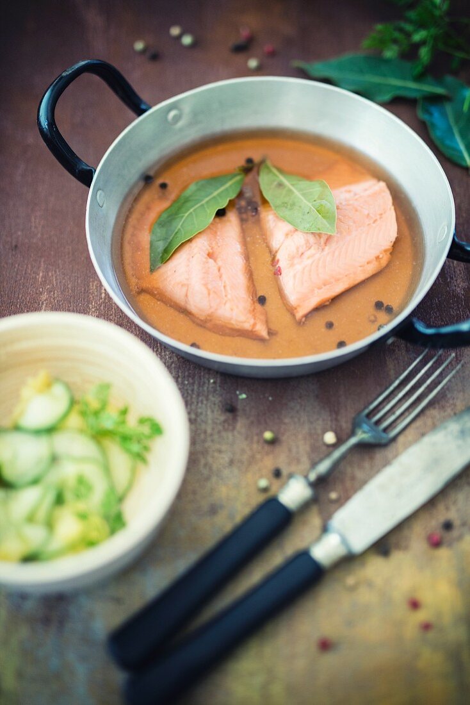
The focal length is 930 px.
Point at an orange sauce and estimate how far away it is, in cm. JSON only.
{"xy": [286, 327], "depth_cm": 45.8}
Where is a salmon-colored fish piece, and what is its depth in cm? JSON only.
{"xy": [333, 252], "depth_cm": 47.3}
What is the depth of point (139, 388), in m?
0.41
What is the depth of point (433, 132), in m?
0.53
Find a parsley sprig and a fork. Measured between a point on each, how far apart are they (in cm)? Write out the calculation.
Parsley sprig: pixel (117, 423), depth: about 39.9 cm
Fork: pixel (274, 515), depth: about 41.1 cm
Offset across the image: about 7.9 cm
Depth offset = 41.1 - 39.9 = 1.2 cm
Distance = sqrt(offset across the image^2 + depth offset^2) = sqrt(7.9^2 + 1.2^2) = 8.0 cm
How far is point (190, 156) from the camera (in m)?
0.51
